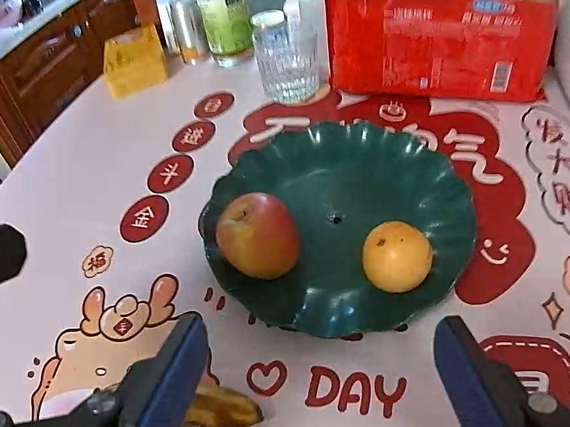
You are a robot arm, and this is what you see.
the green plate at (342, 182) camera distance ... 39.6 cm
the blushed apple at (258, 238) physical width ... 6.0 cm
the green plate at (342, 182) real width ... 23.5 cm
the blushed apple at (258, 238) distance to camera ... 29.4 cm
